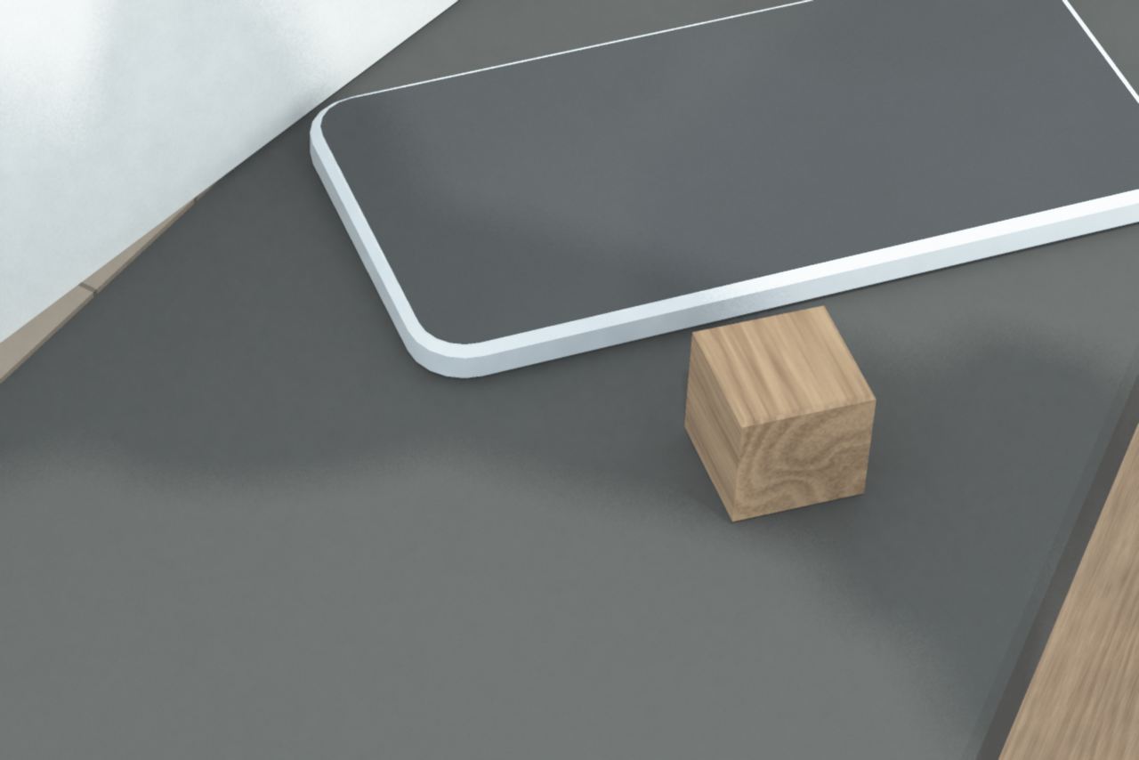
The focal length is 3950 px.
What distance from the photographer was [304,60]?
0.762m

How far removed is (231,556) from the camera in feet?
2.253

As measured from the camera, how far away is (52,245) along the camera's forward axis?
720 millimetres

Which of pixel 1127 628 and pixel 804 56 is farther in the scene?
pixel 1127 628

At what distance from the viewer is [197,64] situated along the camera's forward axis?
28.80 inches

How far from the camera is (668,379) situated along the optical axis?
28.47 inches

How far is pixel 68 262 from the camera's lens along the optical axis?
727 mm

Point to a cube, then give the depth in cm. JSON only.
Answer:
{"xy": [779, 413], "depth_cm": 68.2}

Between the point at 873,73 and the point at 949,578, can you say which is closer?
the point at 949,578

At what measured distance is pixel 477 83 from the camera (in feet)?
2.523

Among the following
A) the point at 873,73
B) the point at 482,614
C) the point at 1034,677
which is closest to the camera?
the point at 482,614

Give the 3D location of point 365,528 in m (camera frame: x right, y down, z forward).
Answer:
(-0.036, 0.026, 0.693)

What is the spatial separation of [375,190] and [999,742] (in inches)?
6.28

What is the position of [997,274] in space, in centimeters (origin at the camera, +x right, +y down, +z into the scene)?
(8.1, -2.0, 74.7)

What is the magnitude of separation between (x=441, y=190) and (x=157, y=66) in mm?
61

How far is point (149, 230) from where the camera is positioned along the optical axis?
0.745 meters

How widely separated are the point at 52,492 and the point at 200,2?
0.315ft
